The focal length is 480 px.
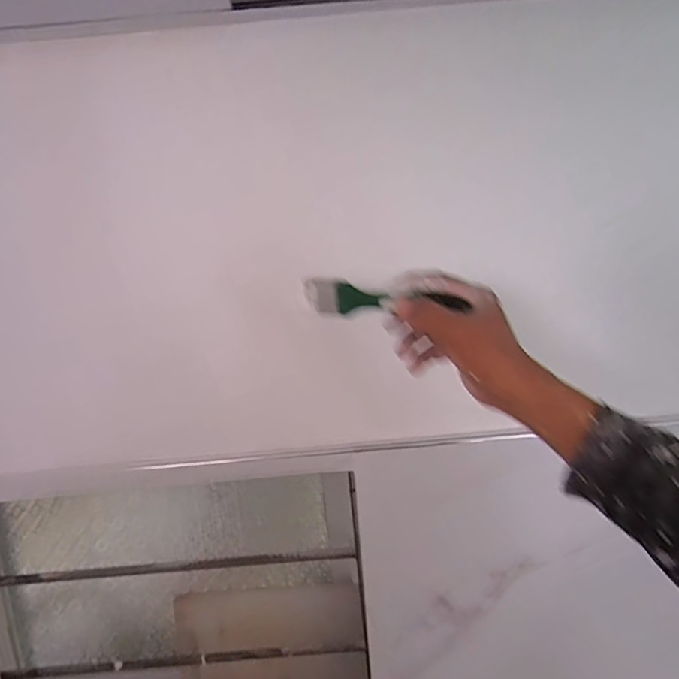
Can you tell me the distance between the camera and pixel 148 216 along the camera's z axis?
86.0 centimetres

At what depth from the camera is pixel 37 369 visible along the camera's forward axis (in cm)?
78.1

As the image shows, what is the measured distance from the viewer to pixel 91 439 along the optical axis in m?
0.819

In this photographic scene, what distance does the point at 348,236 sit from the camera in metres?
0.895

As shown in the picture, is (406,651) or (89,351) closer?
(406,651)

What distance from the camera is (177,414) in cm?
89.5

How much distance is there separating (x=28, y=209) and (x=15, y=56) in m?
0.214

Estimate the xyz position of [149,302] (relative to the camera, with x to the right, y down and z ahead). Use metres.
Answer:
(-0.354, -0.068, 0.887)

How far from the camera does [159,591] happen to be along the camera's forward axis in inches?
35.44

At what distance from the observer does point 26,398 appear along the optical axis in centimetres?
76.7

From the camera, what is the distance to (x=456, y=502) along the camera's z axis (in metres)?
0.732

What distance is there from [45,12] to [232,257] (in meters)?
0.486

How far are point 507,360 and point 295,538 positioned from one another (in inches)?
25.99

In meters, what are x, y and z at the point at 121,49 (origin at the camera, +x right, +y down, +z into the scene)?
(-0.333, -0.440, 0.744)

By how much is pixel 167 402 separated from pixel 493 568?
62.4 cm

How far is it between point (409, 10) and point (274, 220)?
0.387 m

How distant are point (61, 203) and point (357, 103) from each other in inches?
20.32

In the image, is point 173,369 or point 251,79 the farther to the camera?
point 173,369

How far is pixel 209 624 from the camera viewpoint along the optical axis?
0.856m

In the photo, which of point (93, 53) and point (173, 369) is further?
point (173, 369)

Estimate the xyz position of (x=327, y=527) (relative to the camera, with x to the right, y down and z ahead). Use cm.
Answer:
(-2.2, 35.2, 87.6)
